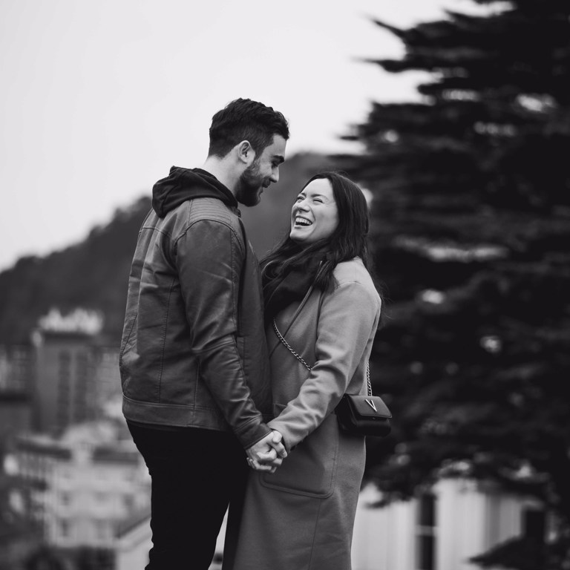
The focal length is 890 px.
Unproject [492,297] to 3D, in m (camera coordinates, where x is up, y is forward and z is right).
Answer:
(-0.17, 12.12, 2.84)

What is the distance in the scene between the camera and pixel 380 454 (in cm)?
1329

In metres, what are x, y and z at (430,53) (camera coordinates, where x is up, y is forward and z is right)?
(3.44, 13.20, 2.16)

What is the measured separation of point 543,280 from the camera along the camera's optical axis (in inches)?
454

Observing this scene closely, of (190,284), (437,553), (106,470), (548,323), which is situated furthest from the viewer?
(106,470)

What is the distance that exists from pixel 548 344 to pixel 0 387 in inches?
2214

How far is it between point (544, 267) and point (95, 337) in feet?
174

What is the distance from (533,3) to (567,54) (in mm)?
953

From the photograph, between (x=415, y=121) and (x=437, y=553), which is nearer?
(x=415, y=121)

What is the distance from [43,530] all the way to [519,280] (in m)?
33.8

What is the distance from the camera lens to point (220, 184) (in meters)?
2.86

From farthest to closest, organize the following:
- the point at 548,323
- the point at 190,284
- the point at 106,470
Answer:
the point at 106,470 > the point at 548,323 > the point at 190,284

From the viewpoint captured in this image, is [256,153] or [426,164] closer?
[256,153]

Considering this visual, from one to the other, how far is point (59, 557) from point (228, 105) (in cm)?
4038

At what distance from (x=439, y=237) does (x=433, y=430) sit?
2.79 metres

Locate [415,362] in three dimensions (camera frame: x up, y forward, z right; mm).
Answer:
(-1162, 13273, 1963)

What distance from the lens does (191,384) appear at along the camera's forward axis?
108 inches

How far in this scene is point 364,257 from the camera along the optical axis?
10.4ft

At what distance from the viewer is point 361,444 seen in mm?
3021

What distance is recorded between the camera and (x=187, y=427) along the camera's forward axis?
2.73m

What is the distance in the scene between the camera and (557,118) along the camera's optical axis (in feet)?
39.1

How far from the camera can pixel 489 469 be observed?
12.6 meters

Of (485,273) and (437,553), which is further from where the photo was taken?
(437,553)
